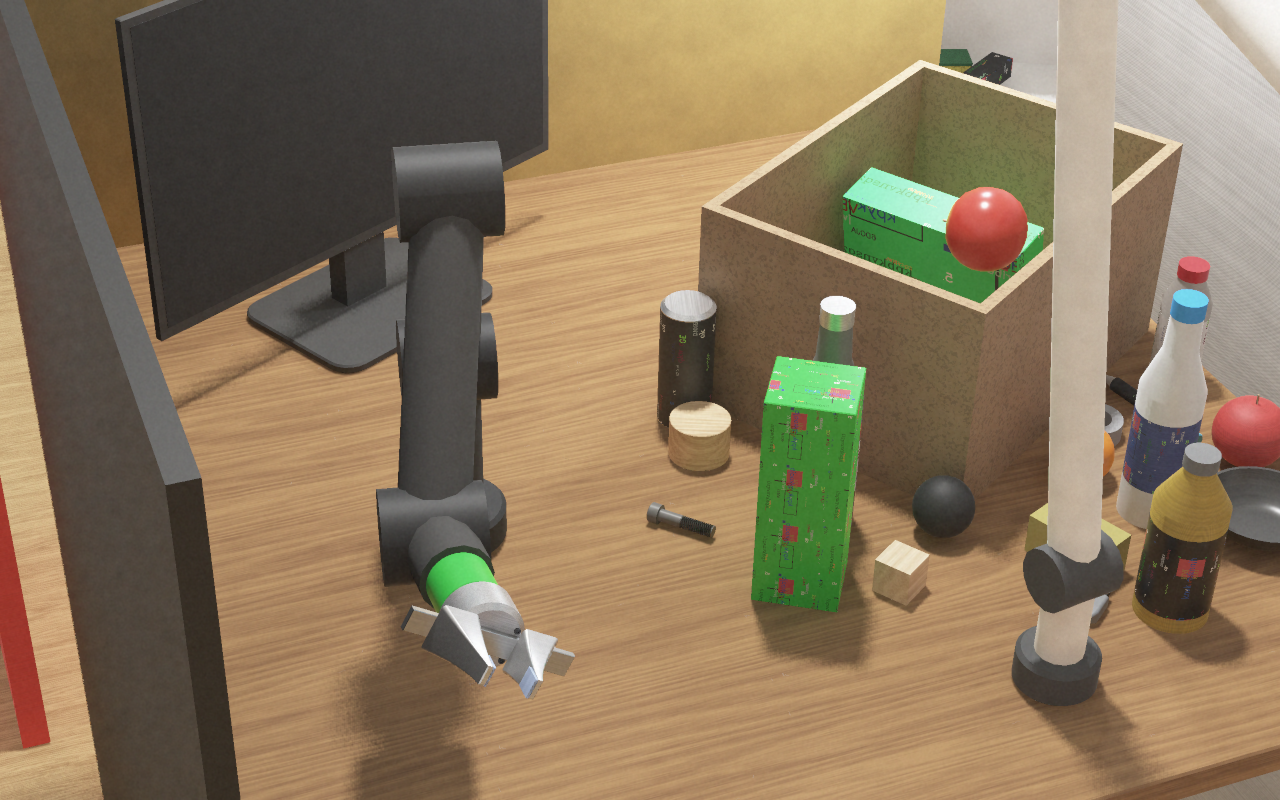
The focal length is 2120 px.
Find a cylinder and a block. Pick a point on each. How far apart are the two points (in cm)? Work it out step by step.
Cylinder: pixel (699, 436), depth ≈ 197.7 cm
Block: pixel (900, 572), depth ≈ 183.1 cm
Gap across the image ≈ 20.5 cm
Depth gap = 197.7 - 183.1 = 14.6 cm
Straight-line distance = sqrt(gap across the image^2 + depth gap^2) = sqrt(20.5^2 + 14.6^2) = 25.2 cm
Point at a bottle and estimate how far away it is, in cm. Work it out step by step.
Location: (1165, 409)
Edge pixels: (1135, 402), (1202, 416)
Size in the image = sqrt((1202 - 1135)^2 + (416 - 402)^2) = 68 px
Physical size ≈ 5.9 cm
Depth = focal length * physical size / size in the image = 2120 * 5.9 / 68 = 183.9 cm
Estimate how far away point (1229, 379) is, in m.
2.48
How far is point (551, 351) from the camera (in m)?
2.16
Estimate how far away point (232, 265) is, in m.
2.04
